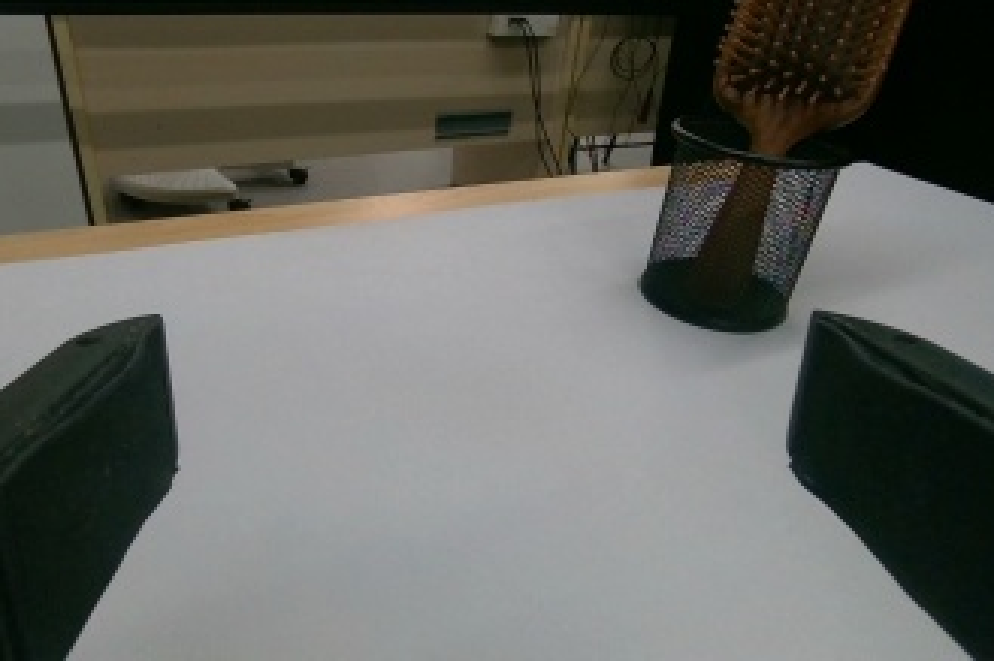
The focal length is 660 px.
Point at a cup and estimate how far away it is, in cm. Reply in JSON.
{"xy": [747, 200], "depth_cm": 32.4}
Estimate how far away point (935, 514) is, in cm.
7.0
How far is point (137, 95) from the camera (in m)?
1.29
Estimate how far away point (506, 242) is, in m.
0.44
